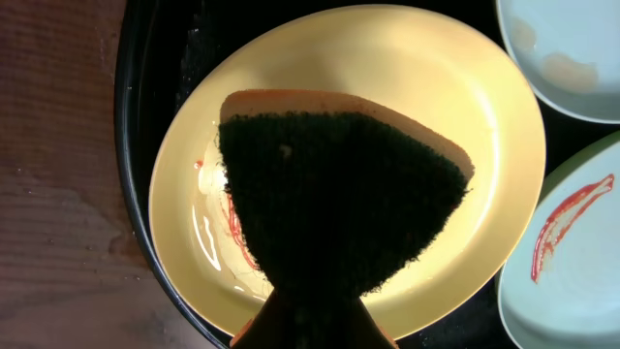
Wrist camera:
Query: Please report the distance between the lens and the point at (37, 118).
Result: 128 mm
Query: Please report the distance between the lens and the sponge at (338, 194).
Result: 68 mm
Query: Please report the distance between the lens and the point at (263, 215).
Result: 68 mm
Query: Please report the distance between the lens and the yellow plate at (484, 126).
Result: 149 mm
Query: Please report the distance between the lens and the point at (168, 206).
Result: 134 mm
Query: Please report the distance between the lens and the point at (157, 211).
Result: 130 mm
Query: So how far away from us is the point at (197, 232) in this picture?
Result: 151 mm
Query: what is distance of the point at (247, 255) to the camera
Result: 166 mm
